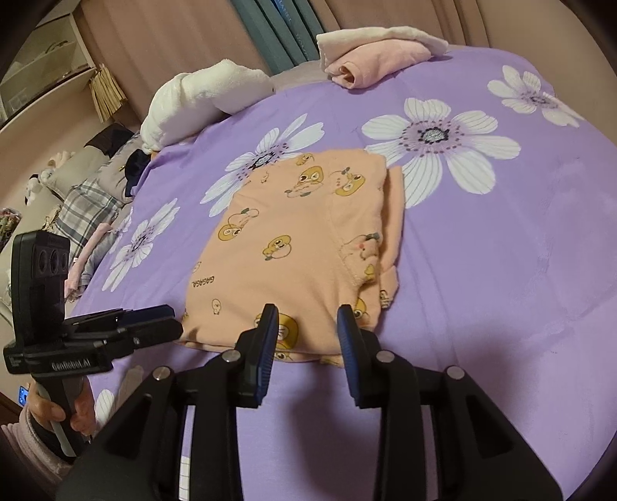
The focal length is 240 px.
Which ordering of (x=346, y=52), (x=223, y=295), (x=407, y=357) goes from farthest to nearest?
1. (x=346, y=52)
2. (x=223, y=295)
3. (x=407, y=357)

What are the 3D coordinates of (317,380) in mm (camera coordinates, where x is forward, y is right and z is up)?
(128, 5, -78)

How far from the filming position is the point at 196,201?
1.353 ft

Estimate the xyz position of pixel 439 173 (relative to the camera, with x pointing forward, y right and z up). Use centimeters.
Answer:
(20.0, 12.9, 7.7)

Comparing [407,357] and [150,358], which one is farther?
[150,358]

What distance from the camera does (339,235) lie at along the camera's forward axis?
15.8 centimetres

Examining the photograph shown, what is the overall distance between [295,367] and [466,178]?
0.218 m

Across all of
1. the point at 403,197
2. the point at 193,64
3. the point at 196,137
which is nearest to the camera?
the point at 403,197

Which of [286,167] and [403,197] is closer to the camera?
[403,197]

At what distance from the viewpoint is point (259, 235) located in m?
0.199

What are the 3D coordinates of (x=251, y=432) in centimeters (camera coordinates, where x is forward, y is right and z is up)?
(11.7, -3.7, -11.7)

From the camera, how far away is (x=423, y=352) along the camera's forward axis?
114 mm

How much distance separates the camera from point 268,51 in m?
0.905

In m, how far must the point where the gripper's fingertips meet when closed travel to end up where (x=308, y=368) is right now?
0.037

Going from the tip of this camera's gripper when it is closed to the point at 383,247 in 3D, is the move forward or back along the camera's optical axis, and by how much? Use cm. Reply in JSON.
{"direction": "forward", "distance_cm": 2.7}

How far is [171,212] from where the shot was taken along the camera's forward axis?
438 mm

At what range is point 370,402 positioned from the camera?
65mm

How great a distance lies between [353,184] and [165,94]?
2.036 feet

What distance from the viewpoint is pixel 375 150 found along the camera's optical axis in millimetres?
272

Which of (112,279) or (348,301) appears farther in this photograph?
(112,279)

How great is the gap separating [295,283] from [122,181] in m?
1.098

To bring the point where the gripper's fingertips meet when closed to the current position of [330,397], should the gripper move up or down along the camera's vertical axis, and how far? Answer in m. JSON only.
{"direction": "down", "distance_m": 0.048}

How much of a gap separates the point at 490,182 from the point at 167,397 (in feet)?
0.874

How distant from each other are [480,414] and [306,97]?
56.7 centimetres

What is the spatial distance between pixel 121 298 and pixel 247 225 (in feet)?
0.961

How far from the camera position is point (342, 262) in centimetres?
14.5

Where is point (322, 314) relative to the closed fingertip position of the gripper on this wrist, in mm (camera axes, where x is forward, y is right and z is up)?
(3, 6, 1)
